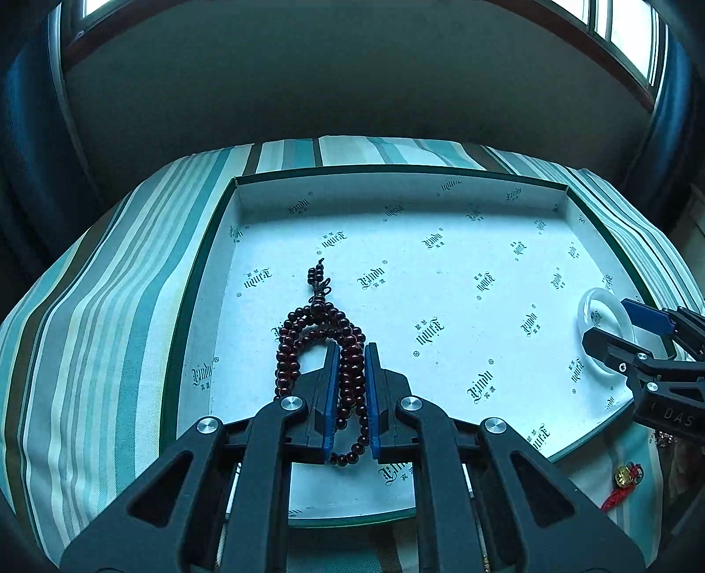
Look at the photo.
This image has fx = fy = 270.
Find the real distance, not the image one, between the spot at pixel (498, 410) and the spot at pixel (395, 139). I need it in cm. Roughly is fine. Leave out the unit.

36

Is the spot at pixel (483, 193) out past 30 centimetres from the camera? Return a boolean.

false

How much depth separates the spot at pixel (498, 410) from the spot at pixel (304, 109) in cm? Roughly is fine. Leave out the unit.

37

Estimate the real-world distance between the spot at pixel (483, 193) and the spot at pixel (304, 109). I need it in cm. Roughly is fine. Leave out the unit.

45

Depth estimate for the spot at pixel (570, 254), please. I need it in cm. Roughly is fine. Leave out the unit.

19

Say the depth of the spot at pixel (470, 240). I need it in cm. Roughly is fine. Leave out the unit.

19

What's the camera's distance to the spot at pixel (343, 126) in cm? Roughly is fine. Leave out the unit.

52

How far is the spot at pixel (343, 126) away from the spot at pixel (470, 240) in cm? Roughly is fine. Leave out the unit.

47

